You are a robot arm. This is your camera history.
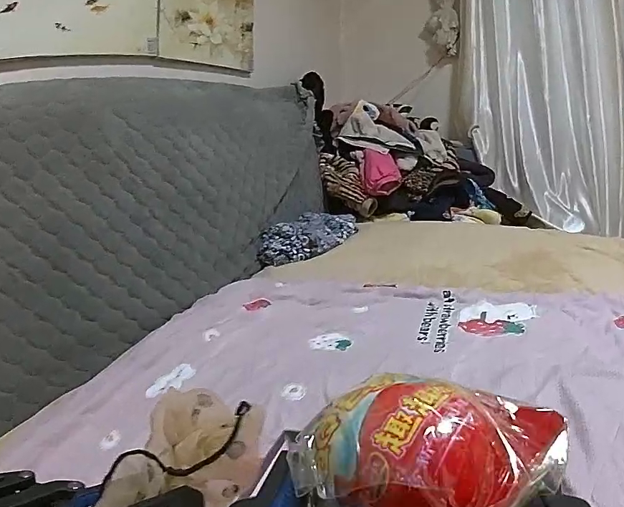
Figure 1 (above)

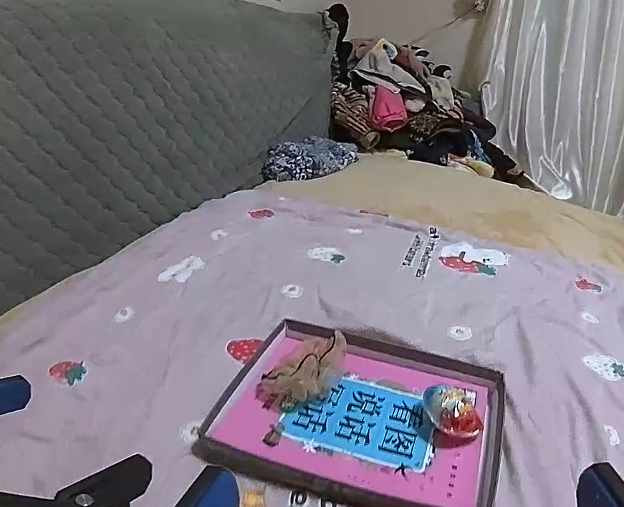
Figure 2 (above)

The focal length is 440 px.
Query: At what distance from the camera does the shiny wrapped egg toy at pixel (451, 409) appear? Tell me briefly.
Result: Close to 0.43 m.
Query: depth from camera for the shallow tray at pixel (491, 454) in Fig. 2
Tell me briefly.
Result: Looks like 0.40 m.
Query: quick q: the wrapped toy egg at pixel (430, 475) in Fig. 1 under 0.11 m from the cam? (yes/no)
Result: Yes
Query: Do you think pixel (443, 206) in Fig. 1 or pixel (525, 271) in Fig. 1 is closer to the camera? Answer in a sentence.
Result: Pixel (525, 271) in Fig. 1 is in front.
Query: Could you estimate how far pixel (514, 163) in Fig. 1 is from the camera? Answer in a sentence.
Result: The camera is 2.23 m from pixel (514, 163) in Fig. 1.
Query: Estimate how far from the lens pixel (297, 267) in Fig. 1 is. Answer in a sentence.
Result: Its depth is about 1.23 m.
